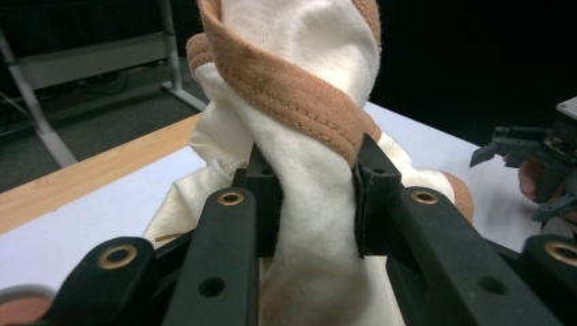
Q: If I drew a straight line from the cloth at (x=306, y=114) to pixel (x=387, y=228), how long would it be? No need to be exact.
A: Roughly 4 cm.
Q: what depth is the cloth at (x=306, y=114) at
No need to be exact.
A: Approximately 8 cm.
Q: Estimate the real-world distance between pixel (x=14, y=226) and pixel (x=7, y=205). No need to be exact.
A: I get 5 cm.
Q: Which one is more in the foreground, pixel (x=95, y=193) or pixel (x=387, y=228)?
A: Pixel (x=387, y=228), it seems.
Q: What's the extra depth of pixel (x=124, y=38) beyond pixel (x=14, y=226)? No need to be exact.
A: By about 129 cm.
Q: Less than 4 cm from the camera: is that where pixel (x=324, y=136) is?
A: No
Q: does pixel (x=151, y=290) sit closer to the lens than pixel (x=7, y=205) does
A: Yes
